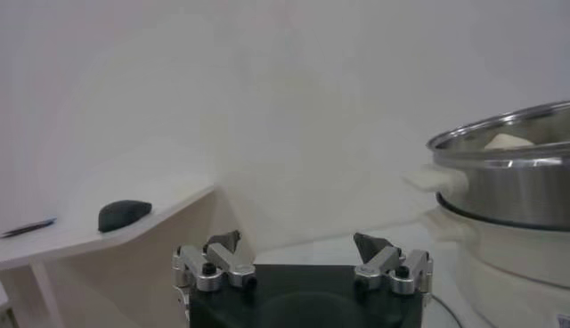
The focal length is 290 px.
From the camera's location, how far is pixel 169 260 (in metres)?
0.83

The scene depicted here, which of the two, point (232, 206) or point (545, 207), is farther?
point (232, 206)

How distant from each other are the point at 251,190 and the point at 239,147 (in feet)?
0.37

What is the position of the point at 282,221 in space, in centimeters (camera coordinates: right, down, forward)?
(-0.9, 14.3, 74.7)

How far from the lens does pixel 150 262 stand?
84.7cm

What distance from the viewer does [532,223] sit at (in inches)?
10.48

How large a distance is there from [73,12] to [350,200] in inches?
33.44

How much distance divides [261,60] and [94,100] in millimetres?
477

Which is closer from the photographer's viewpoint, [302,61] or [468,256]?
[468,256]

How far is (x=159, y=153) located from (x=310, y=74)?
44.4 centimetres

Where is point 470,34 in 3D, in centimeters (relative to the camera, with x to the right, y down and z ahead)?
(37.4, -26.5, 58.9)

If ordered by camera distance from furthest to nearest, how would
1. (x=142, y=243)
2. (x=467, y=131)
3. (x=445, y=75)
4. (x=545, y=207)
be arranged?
(x=142, y=243)
(x=445, y=75)
(x=467, y=131)
(x=545, y=207)

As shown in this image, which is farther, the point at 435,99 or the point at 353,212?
the point at 353,212

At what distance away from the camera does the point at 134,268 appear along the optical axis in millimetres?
861

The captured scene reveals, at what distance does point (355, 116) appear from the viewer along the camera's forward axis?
66.8cm

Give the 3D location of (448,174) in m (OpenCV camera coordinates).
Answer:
(0.181, 0.010, 0.326)

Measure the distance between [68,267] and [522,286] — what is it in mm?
1128

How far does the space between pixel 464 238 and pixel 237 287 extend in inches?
11.44

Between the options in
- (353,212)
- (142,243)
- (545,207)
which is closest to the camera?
(545,207)

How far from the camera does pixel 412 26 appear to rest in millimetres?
608

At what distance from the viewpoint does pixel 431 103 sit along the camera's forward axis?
63.1cm

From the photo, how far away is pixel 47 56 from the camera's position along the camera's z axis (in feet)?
2.58

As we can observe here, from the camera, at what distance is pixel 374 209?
0.70m
